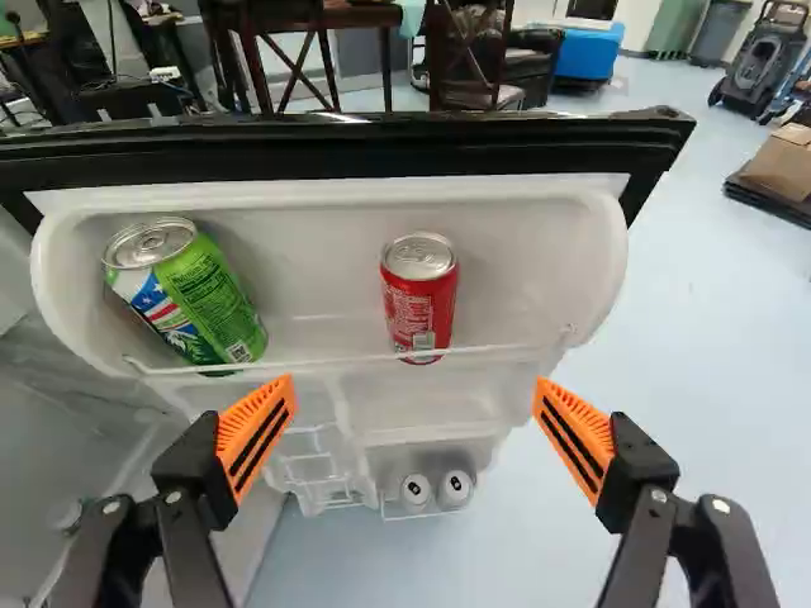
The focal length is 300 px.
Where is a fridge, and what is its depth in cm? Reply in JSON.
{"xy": [536, 195], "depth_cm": 20.8}
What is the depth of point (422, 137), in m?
0.18
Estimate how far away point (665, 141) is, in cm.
19.6
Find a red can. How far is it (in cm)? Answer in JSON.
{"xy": [418, 262], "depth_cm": 20.6}
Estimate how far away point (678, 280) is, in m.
1.32
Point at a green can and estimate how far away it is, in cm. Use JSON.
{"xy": [167, 269], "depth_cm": 17.9}
